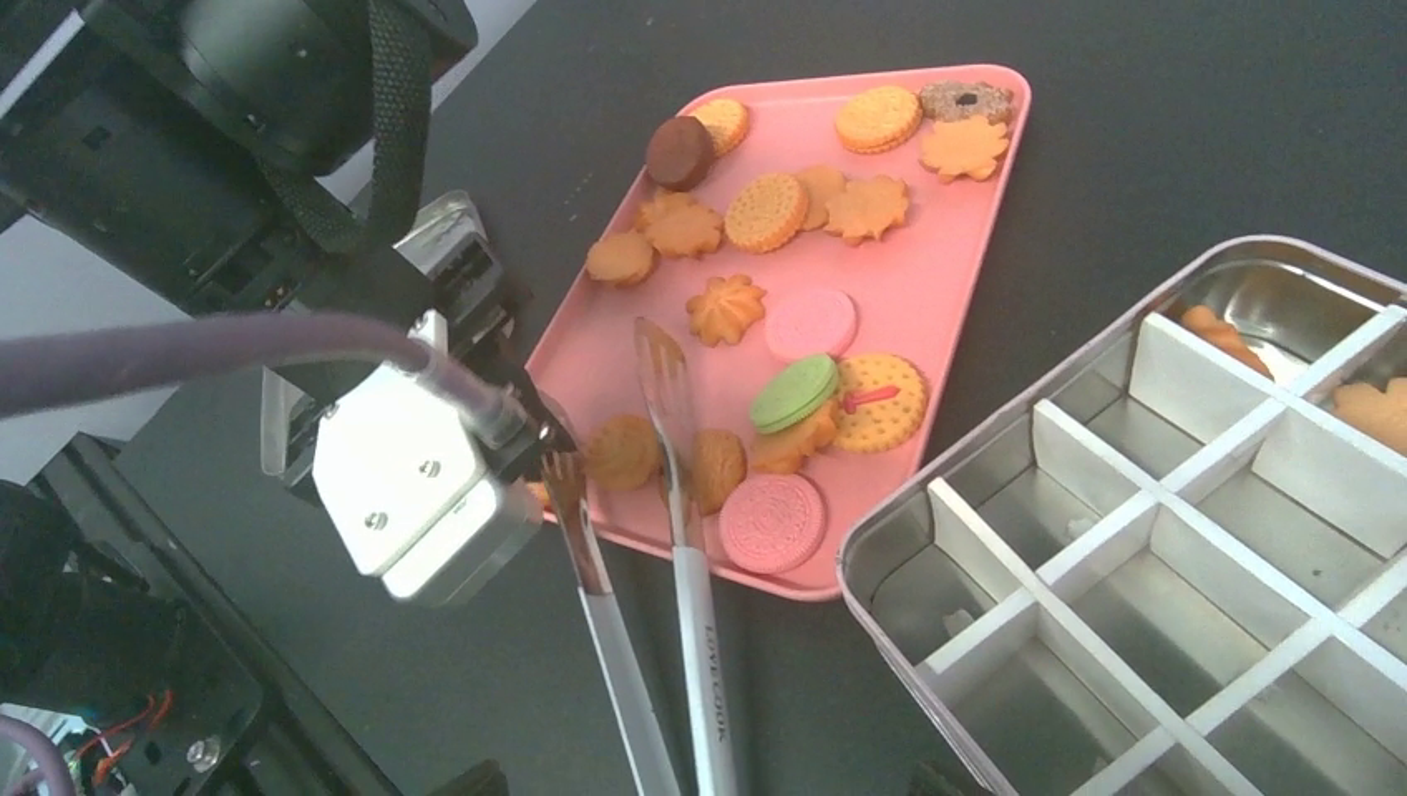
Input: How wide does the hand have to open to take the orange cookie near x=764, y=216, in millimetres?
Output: Approx. 47 millimetres
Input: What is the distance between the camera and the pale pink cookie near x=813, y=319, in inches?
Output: Approx. 13.5 inches
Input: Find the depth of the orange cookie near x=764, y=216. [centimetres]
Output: Approx. 38.2 centimetres
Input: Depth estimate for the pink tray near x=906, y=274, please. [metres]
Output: Approx. 0.343 metres
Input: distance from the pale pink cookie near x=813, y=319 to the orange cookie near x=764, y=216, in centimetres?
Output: Approx. 7.4 centimetres
